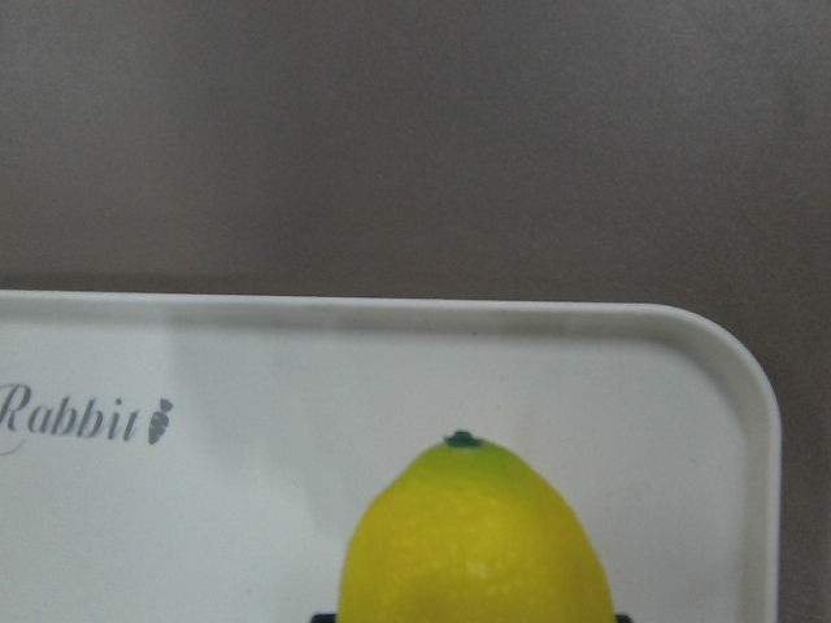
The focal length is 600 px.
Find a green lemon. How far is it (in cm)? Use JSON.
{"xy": [469, 539], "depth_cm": 13.1}
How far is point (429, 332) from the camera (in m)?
0.194
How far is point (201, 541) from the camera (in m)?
0.208
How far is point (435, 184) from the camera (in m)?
0.197
